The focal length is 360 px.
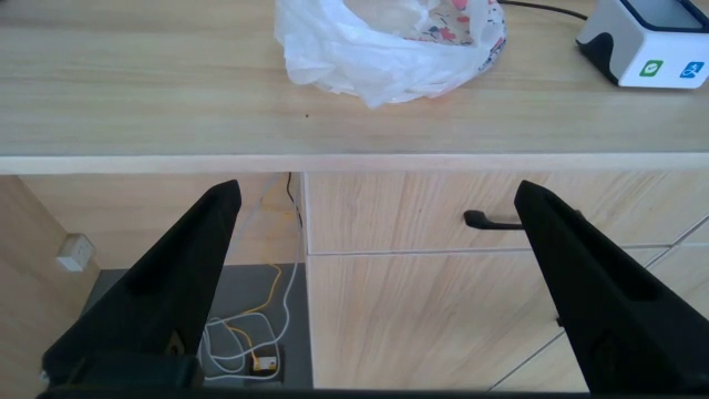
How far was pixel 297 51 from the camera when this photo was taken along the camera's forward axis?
27.9 cm

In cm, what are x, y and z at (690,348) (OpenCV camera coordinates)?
(6.3, 2.7, 6.8)

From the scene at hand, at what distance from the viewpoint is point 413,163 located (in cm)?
30.2

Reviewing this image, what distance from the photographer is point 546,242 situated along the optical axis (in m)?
0.113

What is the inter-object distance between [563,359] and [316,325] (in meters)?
0.573

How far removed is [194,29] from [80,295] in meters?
1.086

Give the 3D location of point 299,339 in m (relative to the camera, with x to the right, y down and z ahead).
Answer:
(-0.166, 0.417, 1.124)

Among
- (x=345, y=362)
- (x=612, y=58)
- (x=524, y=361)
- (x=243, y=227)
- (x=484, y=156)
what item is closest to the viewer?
(x=484, y=156)

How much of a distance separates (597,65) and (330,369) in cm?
65.8

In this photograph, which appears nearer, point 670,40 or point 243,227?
point 670,40

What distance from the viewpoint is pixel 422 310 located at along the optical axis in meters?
0.528

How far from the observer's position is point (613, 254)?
3.59 inches

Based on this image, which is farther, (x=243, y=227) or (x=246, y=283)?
(x=246, y=283)

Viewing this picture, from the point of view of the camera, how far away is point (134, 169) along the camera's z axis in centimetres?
28.3

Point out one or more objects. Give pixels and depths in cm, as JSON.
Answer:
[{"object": "drawer handle", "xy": [476, 220], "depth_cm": 36.0}]

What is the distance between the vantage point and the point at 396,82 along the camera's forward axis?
27.8cm

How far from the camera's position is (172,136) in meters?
0.298

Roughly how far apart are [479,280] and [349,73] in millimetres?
320
